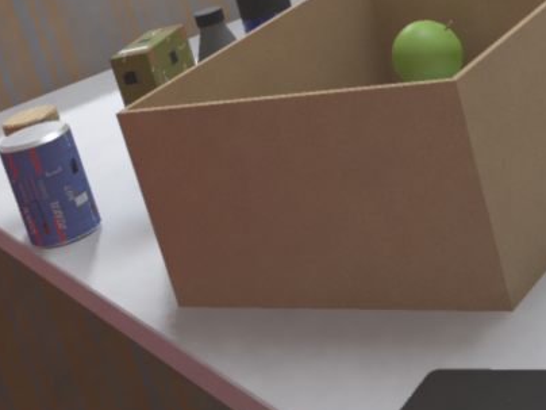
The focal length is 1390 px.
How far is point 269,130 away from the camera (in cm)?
100.6

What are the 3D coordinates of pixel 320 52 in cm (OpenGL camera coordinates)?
(4.5, 14.4, -130.7)

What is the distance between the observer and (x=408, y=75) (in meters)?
1.283

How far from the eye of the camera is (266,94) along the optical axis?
1.235 metres

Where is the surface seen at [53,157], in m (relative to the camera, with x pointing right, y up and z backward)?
(-0.212, 0.046, -1.338)

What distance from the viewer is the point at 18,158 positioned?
1334 millimetres

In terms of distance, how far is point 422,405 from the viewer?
85.6cm

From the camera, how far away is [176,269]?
1119 mm

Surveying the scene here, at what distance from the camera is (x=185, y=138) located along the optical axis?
3.456 feet

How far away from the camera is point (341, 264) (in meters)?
1.024

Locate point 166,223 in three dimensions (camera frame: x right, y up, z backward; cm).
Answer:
(-8.4, -1.5, -110.3)

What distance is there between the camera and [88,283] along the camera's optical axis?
1.248 metres

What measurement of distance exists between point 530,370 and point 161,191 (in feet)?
1.168
